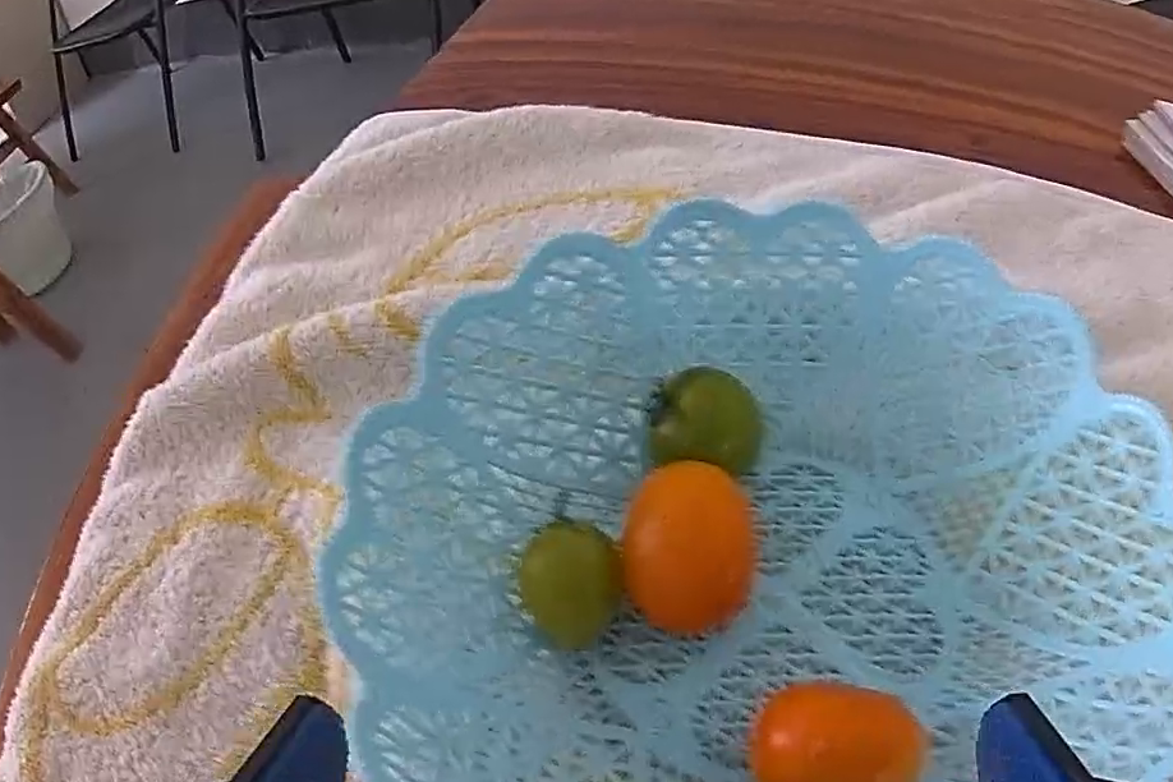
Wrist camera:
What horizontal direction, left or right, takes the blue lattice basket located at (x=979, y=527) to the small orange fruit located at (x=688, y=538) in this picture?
left
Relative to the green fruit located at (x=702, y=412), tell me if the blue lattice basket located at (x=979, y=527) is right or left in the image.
right
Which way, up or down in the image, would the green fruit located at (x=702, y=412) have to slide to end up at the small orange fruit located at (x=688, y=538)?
down
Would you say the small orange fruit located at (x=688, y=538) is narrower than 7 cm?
yes
